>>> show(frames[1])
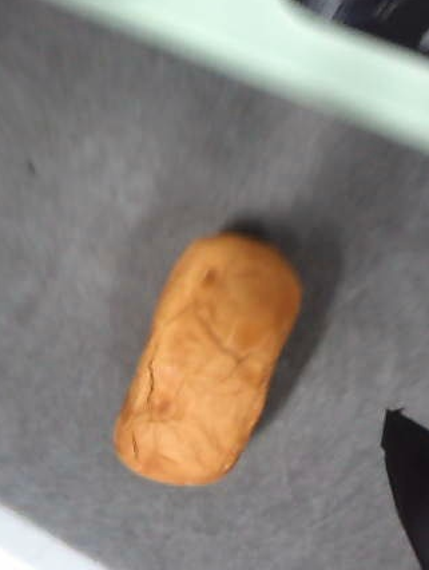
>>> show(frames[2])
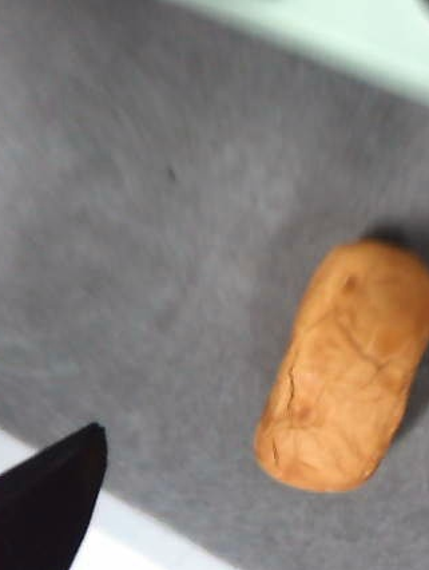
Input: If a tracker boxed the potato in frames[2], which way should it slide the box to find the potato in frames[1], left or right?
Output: left
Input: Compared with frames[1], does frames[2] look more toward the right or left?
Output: left
